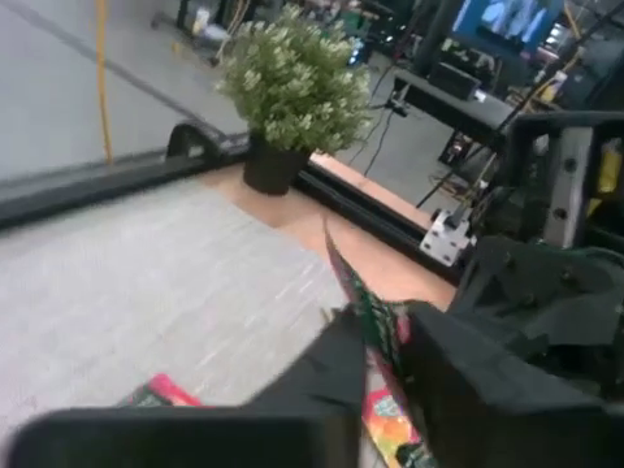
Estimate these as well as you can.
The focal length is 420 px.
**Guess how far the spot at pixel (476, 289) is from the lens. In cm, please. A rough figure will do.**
roughly 17 cm

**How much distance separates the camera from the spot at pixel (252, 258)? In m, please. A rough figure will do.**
roughly 0.44 m

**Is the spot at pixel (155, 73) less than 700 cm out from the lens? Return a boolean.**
true

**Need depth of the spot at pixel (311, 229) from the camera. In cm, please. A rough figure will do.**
roughly 53 cm

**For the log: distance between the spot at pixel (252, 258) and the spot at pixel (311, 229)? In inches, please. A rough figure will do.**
roughly 4 in

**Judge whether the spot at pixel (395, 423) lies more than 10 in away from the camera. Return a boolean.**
true

